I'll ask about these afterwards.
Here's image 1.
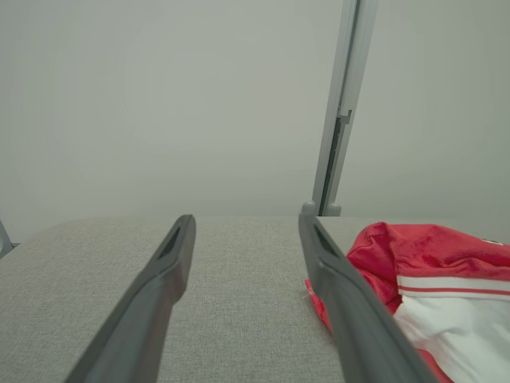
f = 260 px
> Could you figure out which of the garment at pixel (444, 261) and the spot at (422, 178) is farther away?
Farther: the spot at (422, 178)
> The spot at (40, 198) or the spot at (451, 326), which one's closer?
the spot at (451, 326)
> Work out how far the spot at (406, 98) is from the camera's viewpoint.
Somewhere near 26 inches.
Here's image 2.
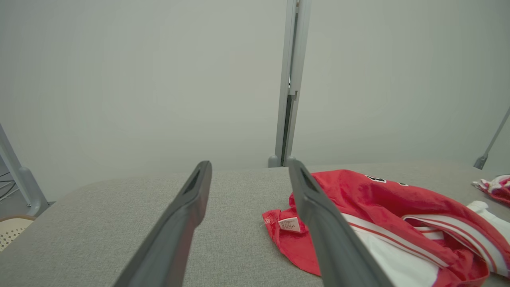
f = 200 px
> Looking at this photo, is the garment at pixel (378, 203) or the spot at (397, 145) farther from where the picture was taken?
The spot at (397, 145) sits farther back.
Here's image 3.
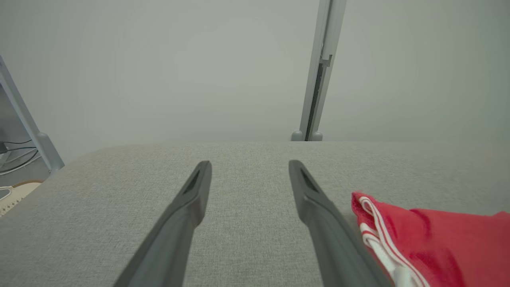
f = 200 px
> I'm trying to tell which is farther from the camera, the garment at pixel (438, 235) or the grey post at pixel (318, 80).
Looks like the grey post.
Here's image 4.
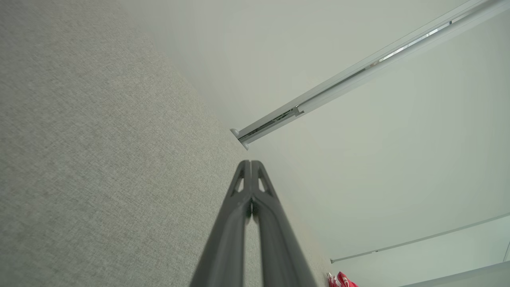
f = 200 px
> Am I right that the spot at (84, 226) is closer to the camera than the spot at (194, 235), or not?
yes
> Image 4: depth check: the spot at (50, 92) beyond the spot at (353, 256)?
no
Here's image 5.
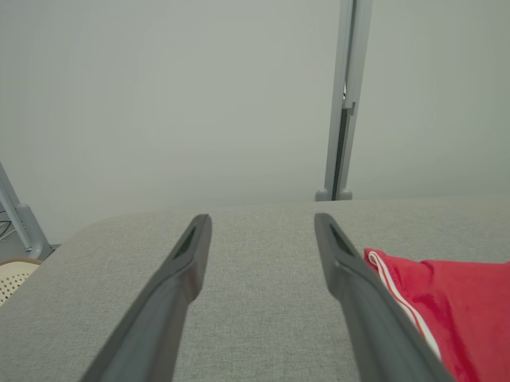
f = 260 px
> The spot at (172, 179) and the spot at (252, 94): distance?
Around 14 inches.
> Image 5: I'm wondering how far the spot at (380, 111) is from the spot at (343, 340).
Just about 26 inches.
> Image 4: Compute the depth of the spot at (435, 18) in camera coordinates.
22 inches, roughly.
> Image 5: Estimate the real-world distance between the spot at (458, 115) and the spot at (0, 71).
Somewhere around 49 inches.
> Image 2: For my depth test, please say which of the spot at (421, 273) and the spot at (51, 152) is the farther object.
I'd go with the spot at (51, 152).
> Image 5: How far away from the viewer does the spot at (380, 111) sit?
It's roughly 28 inches from the lens.
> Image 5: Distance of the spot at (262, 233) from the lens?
That's 16 inches.
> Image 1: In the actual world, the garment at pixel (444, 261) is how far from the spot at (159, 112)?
About 26 inches apart.
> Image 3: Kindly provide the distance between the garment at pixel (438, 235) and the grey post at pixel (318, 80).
Straight line: 23 inches.
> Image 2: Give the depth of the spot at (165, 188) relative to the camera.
Depth: 16 inches.
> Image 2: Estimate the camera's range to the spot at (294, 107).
Around 29 inches.
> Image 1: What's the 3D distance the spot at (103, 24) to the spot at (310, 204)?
About 27 inches, straight-line.
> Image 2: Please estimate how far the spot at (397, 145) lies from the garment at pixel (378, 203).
It's about 29 inches.
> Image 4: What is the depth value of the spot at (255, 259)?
About 12 inches.
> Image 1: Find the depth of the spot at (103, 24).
Approximately 23 inches.
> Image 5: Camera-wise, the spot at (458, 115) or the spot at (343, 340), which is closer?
That would be the spot at (343, 340).
